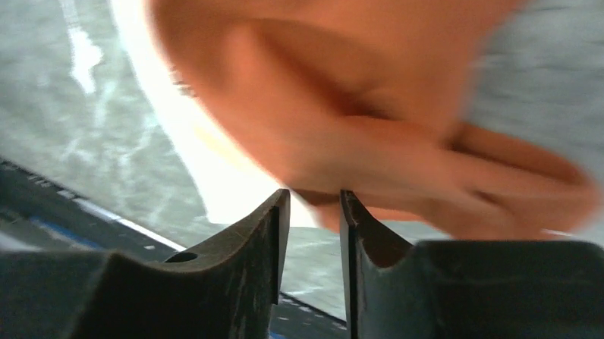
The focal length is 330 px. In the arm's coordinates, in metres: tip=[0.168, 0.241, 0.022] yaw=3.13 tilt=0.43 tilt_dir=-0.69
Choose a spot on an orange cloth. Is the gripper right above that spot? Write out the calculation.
Orange cloth: pixel (322, 60)
Going straight down, the gripper lands at: (317, 191)
Gap right in the image ≈ 0.006 m
Gap up in the image ≈ 0.064 m
Image right, in the arm's axes = (cos(yaw), sin(yaw)) = (cos(3.13), sin(3.13)) = (-1.000, 0.012)
Image up, in the arm's axes = (-sin(yaw), cos(yaw)) = (-0.012, -1.000)
Move = gap right × image right + gap up × image up = 0.006 × (-1.000, 0.012) + 0.064 × (-0.012, -1.000) = (-0.007, -0.064) m
Target = tip + move = (0.168, 0.241) + (-0.007, -0.064) = (0.161, 0.177) m
Distance to move = √((-0.007)² + (-0.064)²) = 0.064 m
Lined up (within 0.02 m)? 0.064 ≥ 0.02, so no
